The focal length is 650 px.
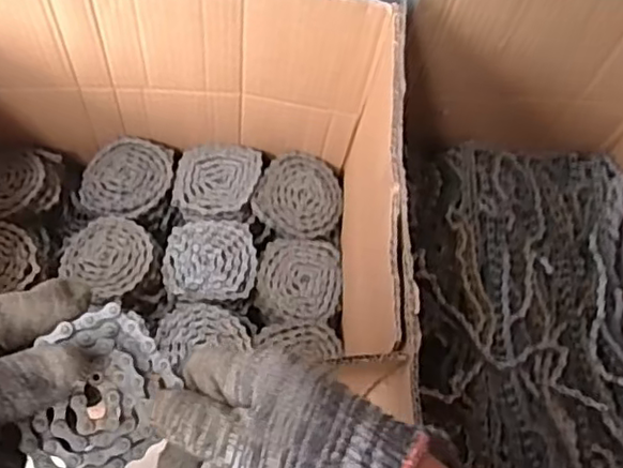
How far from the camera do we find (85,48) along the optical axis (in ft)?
2.00

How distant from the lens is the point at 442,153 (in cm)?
76.9

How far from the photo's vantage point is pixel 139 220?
72.8 centimetres

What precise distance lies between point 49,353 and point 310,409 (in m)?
0.12

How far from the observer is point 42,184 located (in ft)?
2.32

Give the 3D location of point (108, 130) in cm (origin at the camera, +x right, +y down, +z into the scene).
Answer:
(-23.2, -11.8, 73.0)

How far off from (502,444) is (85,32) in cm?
55.9

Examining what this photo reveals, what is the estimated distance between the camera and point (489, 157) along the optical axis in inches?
30.39

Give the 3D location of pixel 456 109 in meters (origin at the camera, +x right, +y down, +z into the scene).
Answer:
(0.151, -0.131, 0.723)

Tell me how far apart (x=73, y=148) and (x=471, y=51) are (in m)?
0.46

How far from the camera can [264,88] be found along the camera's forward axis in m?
0.67

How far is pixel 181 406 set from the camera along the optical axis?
316 mm

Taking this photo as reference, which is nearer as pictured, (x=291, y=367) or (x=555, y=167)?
(x=291, y=367)

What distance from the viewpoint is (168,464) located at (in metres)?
0.34

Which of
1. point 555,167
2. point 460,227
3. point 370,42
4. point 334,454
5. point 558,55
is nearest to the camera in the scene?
point 334,454

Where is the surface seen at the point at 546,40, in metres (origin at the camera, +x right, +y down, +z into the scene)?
(0.214, -0.178, 0.641)

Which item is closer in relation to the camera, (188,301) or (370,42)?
(370,42)

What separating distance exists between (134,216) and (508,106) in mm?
421

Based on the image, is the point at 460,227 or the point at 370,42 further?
the point at 460,227

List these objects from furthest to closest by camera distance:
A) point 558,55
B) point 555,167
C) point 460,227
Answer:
point 555,167, point 460,227, point 558,55

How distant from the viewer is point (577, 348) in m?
0.70

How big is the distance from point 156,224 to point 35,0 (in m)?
0.28

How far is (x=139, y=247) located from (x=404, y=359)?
35.6 cm
